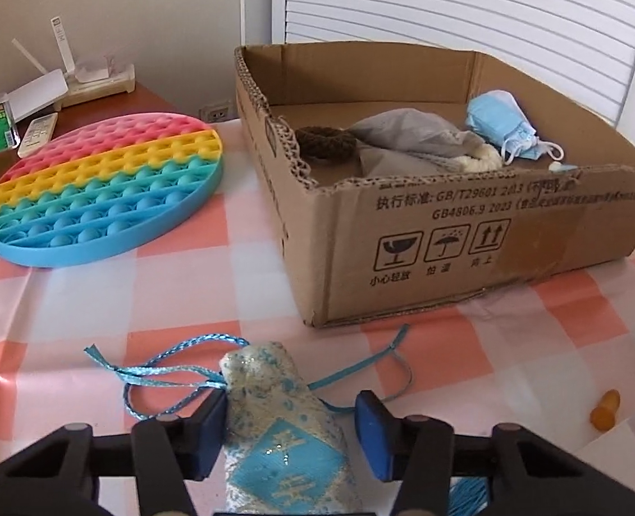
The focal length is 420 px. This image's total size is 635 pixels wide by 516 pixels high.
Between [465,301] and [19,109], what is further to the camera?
[19,109]

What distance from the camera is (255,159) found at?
27.0 centimetres

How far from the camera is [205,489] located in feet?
0.434

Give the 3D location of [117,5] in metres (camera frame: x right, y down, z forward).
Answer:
(-0.368, -0.495, 0.628)

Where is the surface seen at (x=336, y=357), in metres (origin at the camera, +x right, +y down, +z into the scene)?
(0.008, 0.043, 0.180)

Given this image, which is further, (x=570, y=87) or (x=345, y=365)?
(x=570, y=87)

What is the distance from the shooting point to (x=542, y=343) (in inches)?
7.51

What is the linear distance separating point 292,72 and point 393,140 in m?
0.138

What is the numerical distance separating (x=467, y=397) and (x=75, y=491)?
0.156 meters

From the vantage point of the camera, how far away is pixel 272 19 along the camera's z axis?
83.0cm

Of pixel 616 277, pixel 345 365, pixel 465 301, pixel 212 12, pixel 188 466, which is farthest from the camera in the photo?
pixel 212 12

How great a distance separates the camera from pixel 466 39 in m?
0.512

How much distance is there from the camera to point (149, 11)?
67.8 centimetres

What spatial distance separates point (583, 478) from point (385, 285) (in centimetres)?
12.7

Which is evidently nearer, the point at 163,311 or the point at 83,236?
the point at 163,311

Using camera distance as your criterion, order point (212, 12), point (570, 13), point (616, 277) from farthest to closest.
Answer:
point (212, 12), point (570, 13), point (616, 277)

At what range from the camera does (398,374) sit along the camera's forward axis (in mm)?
175

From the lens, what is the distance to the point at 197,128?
324mm

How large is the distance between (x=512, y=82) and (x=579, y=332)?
257 mm

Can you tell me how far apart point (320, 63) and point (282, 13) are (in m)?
0.576

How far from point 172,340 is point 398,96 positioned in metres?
0.321

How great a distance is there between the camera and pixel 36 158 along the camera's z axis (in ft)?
0.972

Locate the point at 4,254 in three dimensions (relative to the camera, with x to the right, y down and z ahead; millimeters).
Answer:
(-198, -8, 213)
